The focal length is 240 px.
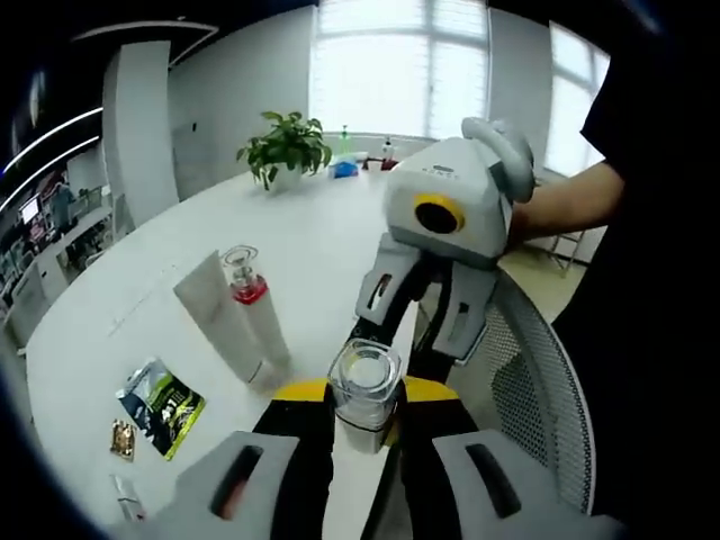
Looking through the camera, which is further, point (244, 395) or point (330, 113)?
point (330, 113)

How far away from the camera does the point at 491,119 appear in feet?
5.582

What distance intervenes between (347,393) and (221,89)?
3.435 m

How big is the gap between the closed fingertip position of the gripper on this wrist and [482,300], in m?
0.082

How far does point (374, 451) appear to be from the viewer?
12.7cm

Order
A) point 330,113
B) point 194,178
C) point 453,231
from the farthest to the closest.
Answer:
point 194,178
point 330,113
point 453,231

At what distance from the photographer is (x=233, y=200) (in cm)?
87.4

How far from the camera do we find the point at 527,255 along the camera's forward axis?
2117 mm

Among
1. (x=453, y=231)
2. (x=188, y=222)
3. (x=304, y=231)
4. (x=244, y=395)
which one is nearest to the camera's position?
(x=453, y=231)

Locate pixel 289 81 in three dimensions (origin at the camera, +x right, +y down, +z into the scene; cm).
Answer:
(-80.0, -200.1, 185.3)

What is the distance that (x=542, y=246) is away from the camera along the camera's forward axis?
2.125 meters

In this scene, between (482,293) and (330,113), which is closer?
(482,293)

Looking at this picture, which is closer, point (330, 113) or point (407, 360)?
point (407, 360)

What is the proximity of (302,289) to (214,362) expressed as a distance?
0.211 metres

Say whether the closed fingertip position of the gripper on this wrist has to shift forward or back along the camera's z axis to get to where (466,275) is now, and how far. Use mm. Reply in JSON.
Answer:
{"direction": "forward", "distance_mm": 19}

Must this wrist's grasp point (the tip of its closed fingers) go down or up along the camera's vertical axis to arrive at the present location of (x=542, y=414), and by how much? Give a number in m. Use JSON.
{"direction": "down", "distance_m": 0.057}

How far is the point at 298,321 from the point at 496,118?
7.967ft

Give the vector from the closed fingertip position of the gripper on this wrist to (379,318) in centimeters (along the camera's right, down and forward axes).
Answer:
(1.2, -1.9, 2.6)

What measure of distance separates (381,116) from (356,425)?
2.465 metres

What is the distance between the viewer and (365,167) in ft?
4.316

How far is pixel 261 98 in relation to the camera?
1.981 meters

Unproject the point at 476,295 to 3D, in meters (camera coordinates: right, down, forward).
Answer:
(0.069, 0.016, 0.136)

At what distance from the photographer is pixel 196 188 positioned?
275.0cm

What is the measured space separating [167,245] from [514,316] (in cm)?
86.8

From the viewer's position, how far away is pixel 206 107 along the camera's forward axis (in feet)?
6.716

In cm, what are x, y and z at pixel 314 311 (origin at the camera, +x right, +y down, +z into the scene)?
(-8.5, 6.9, 39.1)

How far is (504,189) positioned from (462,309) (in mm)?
76
